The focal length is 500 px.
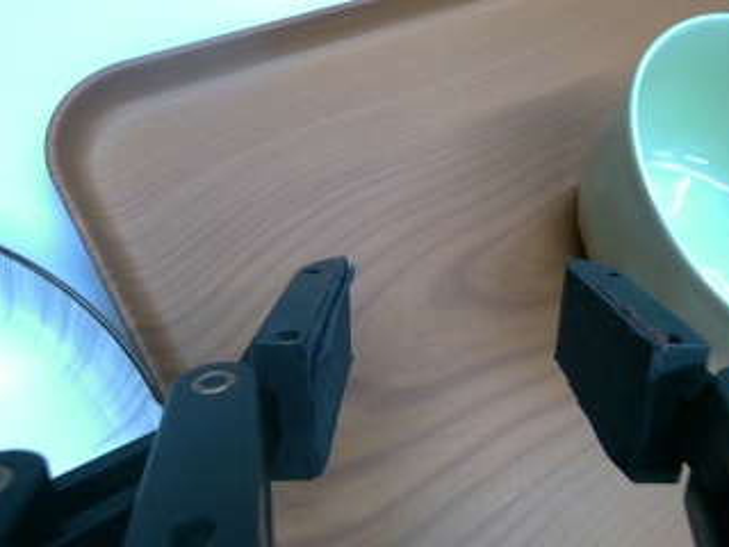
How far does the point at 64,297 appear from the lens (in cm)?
12.8

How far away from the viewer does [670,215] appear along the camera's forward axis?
0.19 m

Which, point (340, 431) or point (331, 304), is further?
point (340, 431)

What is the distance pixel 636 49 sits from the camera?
0.23m

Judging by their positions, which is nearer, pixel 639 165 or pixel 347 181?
pixel 639 165

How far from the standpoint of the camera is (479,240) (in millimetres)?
184

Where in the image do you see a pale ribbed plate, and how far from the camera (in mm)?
(3, 343), 138 mm

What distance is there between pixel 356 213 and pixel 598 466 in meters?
0.12

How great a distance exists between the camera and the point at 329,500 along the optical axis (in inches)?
5.79

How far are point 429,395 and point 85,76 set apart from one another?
0.526 feet

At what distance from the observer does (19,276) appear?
0.13 metres

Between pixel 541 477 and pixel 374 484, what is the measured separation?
5.6 cm

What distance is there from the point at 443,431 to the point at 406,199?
84 mm

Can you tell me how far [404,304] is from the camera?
0.17 m

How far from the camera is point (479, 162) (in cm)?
19.5

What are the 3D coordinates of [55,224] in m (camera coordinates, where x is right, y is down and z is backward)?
(-0.094, -0.015, -0.159)

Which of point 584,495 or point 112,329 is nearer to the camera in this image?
point 112,329

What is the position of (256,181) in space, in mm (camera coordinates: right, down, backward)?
(-37, -32, -176)
